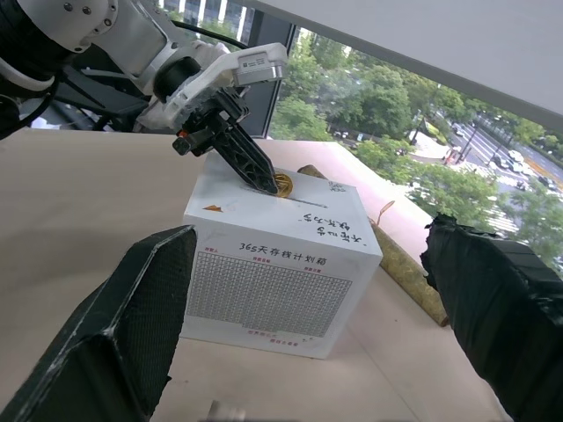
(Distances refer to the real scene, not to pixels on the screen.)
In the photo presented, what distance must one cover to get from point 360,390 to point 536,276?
32.2cm

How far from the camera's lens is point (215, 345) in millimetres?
342

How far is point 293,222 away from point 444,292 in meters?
0.21

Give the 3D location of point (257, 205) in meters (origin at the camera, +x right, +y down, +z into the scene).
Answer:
(-0.019, -0.002, 0.308)

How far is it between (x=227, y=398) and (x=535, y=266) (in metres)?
0.30

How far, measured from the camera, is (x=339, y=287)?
12.21 inches

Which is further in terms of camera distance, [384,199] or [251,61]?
[384,199]

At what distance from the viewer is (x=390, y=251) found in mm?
477

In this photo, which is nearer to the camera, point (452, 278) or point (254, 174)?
point (452, 278)

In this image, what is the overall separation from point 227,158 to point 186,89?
0.07 m

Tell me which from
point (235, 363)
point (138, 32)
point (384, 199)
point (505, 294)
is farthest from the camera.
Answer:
point (384, 199)

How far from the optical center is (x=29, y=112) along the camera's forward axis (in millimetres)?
294

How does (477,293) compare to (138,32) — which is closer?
(477,293)

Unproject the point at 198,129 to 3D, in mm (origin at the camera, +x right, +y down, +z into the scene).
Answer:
(-69, -67, 299)

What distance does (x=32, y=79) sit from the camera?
10.90 inches

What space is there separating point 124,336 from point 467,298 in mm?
74

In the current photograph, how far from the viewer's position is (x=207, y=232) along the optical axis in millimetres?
284

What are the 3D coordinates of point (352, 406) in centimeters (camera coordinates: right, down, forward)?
(7.0, 19.0, 32.4)

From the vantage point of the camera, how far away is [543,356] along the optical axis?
61 millimetres

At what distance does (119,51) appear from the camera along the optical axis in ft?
0.94

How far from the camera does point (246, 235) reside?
0.29 meters

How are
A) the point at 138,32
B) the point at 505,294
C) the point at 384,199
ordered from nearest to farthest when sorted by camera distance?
the point at 505,294, the point at 138,32, the point at 384,199

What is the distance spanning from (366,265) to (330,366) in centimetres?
12.7
